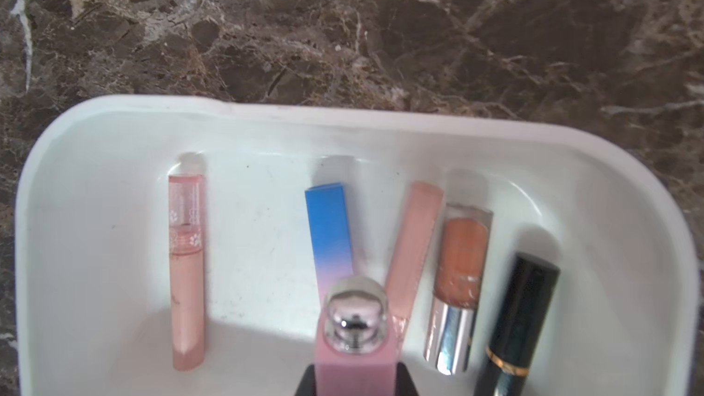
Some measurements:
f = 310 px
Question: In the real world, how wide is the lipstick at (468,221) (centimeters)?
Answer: 2.1 centimeters

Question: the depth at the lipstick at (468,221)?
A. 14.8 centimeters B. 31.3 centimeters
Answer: A

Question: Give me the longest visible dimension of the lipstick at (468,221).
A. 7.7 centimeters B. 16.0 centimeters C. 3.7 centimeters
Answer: A

